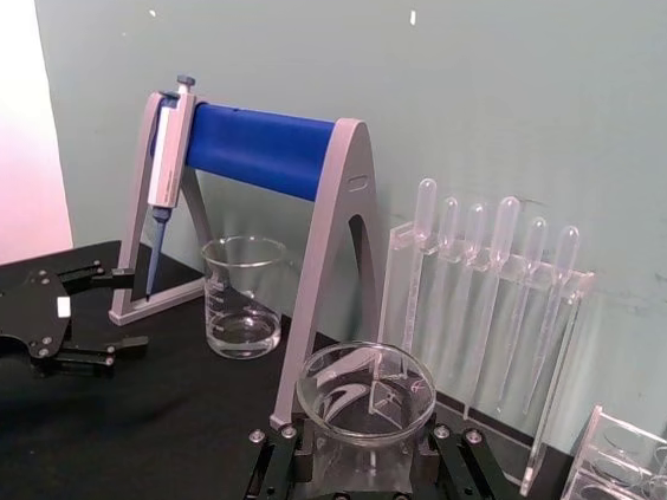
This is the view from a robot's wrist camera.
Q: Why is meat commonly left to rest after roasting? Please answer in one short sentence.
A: Resting helps the meat retain its juices when it is carved.
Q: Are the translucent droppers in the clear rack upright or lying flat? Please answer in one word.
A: Upright
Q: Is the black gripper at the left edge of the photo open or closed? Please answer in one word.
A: Open
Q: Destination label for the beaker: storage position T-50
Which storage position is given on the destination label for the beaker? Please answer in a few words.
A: Storage position T-50
Q: please estimate depth for the pipette @ (x=166, y=162)
(in centimetres) Just the number.
A: 48.2
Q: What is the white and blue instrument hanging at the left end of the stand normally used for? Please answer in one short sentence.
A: It is normally used to measure and transfer small volumes of liquid.
